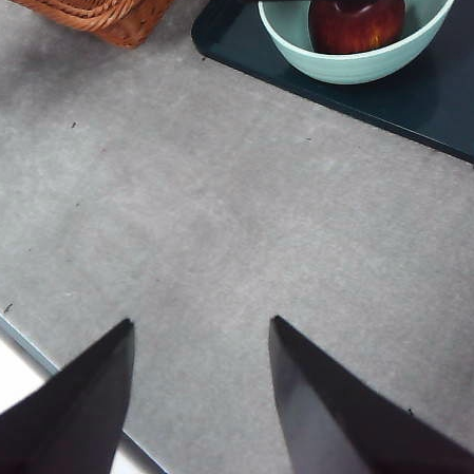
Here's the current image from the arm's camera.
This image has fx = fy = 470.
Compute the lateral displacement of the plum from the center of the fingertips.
right: 9.7 centimeters
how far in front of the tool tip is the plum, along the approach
approx. 21.2 centimeters
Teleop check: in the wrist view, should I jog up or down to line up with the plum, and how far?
up: 7.9 centimeters
